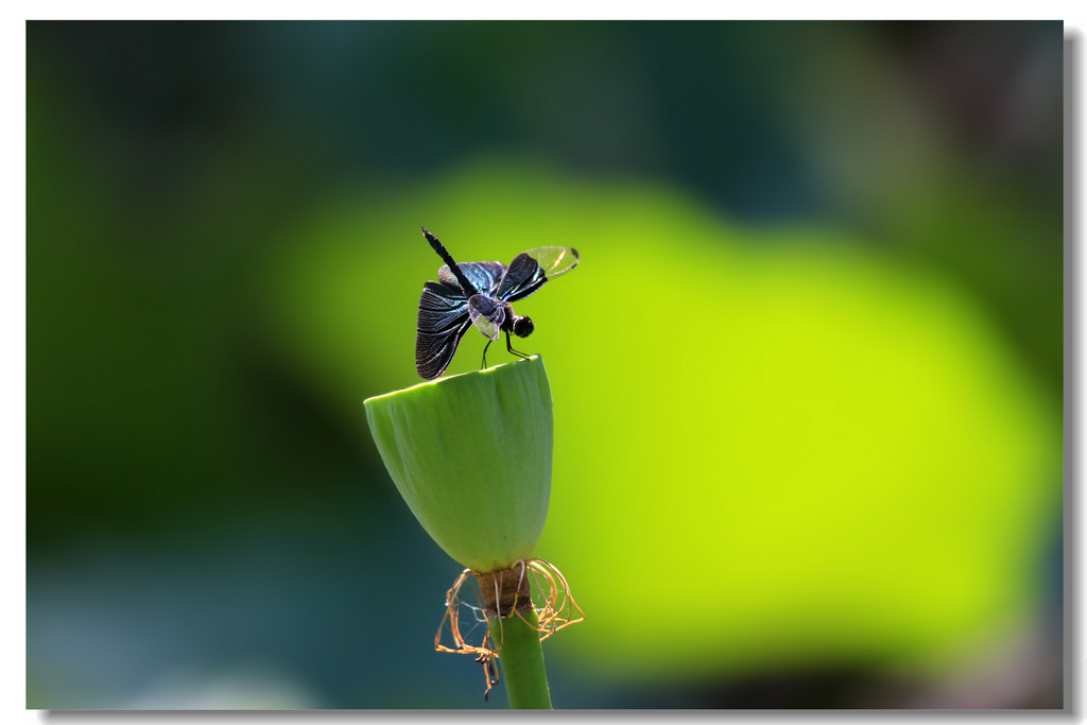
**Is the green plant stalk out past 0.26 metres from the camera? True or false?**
True.

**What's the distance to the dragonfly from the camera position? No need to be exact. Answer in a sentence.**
The camera's distance to the dragonfly comes out to 0.40 metres.

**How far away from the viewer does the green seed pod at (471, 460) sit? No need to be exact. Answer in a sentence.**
Measured from the camera, the green seed pod at (471, 460) is 0.36 metres away.

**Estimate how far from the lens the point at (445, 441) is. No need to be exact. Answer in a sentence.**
The distance from the camera to the point at (445, 441) is 0.36 metres.

